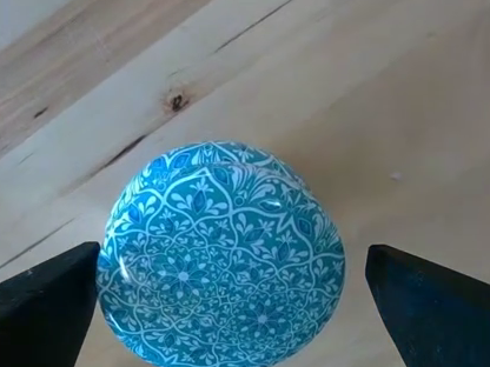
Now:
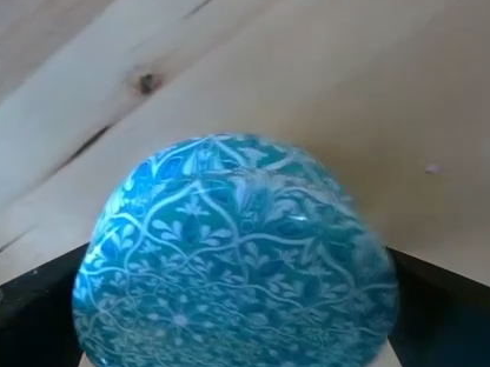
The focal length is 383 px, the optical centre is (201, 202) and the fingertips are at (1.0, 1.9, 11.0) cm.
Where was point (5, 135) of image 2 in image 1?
[58, 140]
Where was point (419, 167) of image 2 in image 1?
[384, 175]
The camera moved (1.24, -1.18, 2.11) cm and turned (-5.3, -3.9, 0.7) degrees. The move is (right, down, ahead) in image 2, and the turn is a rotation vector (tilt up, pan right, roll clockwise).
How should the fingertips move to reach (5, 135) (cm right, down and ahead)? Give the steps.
Same point in image 1: (58, 140)
Lens distortion: small
Without the rotation = (58, 140) rotated by (5.3, 3.9, -0.7) degrees = (84, 106)
Parallax in x = 84 − 5 = 79 px
Pixels from centre = 84 − 201 = -117 px
Depth = (focal length × move right − pixels from centre × move ahead) / parallax = (383 × 1.24 − (-117) × 2.11) / 79 = (474.92 − (-246.87)) / 79 = 721.79 / 79 = 9.1 cm
Right of the camera = (x − centre x) × depth / focal length = (5 − 201) × 9.1 / 383 = -4.7 cm
Down from the camera = (y − centre y) × depth / focal length = (135 − 202) × 9.1 / 383 = -1.6 cm
From the fingertips = (right, down, depth) − fingertips = (-4.7, -1.6, 9.1) − (1.0, 1.9, 11.0) = (-5.7, -3.5, -1.9) cm
Between the fingers? no
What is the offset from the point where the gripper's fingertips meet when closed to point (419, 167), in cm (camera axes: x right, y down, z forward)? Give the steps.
Same point in image 1: (384, 175)
Lens distortion: small
Without the rotation = (384, 175) rotated by (5.3, 3.9, -0.7) degrees = (419, 135)
Parallax in y = 135 − 167 = -32 px
Pixels from centre = 135 − 202 = -67 px
Depth = (focal length × move down − pixels from centre × move ahead) / parallax = (383 × (-1.18) − (-67) × 2.11) / (-32) = (-451.94 − (-141.37)) / (-32) = -310.57 / (-32) = 9.7 cm
Right of the camera = (x − centre x) × depth / focal length = (419 − 201) × 9.7 / 383 = 5.5 cm
Down from the camera = (y − centre y) × depth / focal length = (167 − 202) × 9.7 / 383 = -0.9 cm
From the fingertips = (right, down, depth) − fingertips = (5.5, -0.9, 9.7) − (1.0, 1.9, 11.0) = (4.5, -2.8, -1.3) cm
Between the fingers? no
